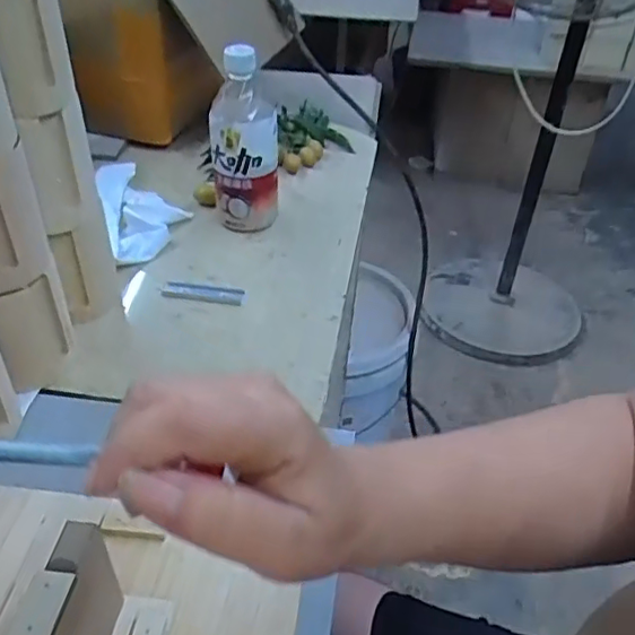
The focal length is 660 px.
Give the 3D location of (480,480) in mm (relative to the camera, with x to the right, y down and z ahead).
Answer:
(69, 69, 282)

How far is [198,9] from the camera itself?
974mm

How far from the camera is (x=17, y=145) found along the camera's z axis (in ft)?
1.503

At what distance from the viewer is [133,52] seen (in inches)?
30.37

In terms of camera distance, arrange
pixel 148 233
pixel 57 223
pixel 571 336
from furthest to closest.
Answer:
pixel 571 336 > pixel 148 233 > pixel 57 223

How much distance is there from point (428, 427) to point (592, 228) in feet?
3.381

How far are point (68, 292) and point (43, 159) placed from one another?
11.3 cm

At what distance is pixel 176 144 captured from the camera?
2.830ft

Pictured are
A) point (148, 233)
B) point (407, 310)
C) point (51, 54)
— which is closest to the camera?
point (51, 54)

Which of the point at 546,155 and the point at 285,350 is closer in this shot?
the point at 285,350

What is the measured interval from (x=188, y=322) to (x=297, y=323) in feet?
0.333

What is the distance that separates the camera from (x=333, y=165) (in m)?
0.825

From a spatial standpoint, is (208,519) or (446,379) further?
(446,379)

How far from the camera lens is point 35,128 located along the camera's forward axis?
48.5 cm

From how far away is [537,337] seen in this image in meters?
1.657

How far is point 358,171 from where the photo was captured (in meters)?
0.820

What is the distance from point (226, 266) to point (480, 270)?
1.272 m

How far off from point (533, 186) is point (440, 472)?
1.449 meters

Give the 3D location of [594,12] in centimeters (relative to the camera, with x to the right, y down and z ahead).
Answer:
(57.5, -63.1, 137.8)

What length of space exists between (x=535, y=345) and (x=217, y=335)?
1.202m

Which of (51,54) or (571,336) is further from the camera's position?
(571,336)

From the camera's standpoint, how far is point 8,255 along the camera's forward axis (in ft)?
1.541

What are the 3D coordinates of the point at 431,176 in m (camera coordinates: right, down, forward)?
(0.368, -0.456, 2.153)
